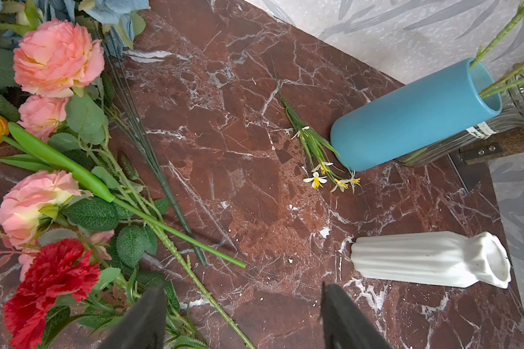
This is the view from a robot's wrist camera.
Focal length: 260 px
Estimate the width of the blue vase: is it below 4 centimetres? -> nope
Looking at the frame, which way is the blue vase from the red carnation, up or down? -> up
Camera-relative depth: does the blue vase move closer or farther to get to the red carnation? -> closer
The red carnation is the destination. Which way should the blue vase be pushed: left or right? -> left
